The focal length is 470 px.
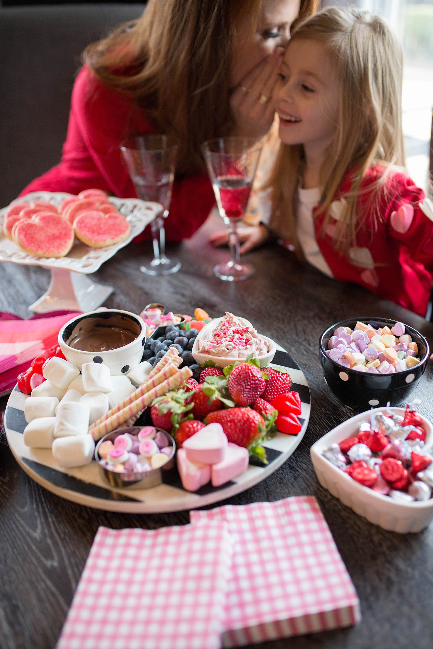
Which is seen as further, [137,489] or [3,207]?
[3,207]

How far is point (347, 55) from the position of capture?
1.26 m

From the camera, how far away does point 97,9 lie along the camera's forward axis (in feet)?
7.38

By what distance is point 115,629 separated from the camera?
21.1 inches

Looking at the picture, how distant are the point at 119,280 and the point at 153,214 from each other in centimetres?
25

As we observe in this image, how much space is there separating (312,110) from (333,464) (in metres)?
1.05

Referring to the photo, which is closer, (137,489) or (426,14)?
(137,489)

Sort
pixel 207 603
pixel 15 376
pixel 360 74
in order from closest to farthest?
pixel 207 603, pixel 15 376, pixel 360 74

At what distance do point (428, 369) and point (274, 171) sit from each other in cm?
97

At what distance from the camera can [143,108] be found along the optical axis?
67.9 inches

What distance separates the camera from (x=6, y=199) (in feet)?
8.13

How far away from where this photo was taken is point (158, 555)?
24.3 inches

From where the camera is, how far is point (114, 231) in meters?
1.25

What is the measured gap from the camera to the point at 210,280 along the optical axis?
4.82 ft

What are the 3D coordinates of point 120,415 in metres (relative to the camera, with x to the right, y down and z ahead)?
(-0.15, 0.15, 0.76)

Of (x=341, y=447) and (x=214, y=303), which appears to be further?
(x=214, y=303)

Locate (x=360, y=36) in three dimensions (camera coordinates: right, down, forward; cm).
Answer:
(38, -77, 127)

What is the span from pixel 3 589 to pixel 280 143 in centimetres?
151

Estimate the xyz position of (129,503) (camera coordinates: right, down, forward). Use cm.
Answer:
(-12, 25, 67)

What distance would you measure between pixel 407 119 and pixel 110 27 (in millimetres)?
1613

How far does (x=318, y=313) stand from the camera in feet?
4.16

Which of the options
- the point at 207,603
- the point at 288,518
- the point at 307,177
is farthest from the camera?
the point at 307,177

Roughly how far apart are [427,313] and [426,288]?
94 millimetres
